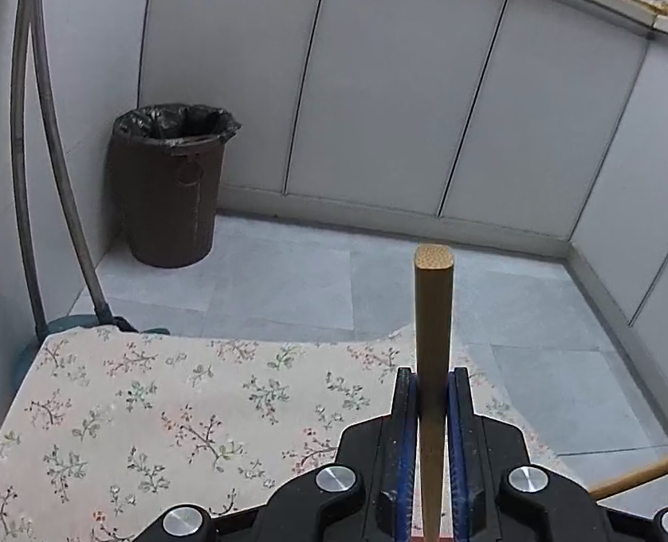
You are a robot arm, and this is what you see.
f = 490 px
Distance of the spot at pixel <92, 53> relative to the spot at pixel <189, 300> in m? Just the number.
0.526
How far from the camera would you say the spot at pixel <572, 540> is in m? Just the number.
0.059
Which lies at a shorter distance from the camera: the spot at pixel <198, 453> or the spot at pixel <92, 53>?
spot at pixel <198, 453>
camera to the spot at pixel <350, 541> longer than camera to the spot at pixel <556, 14>? True or false?
False.
What is the Euclidean distance between the spot at pixel <350, 541> and the spot at pixel <198, 453> in m? Just the number.
0.378
What's the distance to the spot at pixel <189, 300> from the camera position in m? Just the number.
0.987
